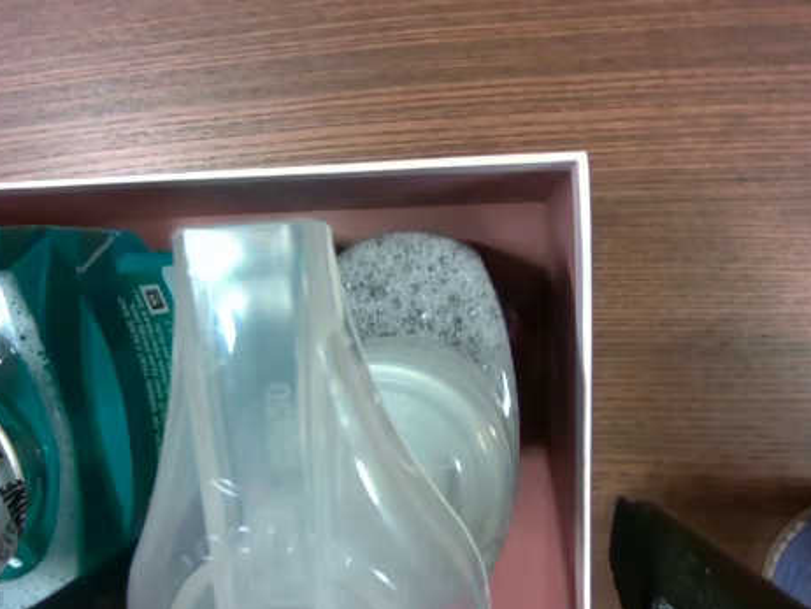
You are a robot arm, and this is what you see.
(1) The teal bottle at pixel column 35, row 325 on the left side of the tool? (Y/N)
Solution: Y
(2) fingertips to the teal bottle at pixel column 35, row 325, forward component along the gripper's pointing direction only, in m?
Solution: Roughly 0.008 m
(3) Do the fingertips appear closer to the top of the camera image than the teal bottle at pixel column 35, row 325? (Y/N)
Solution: N
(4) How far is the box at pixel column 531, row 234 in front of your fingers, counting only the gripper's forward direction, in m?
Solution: Roughly 0.128 m
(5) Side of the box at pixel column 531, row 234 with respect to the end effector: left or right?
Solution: Right
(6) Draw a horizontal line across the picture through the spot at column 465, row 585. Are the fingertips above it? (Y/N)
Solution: Y
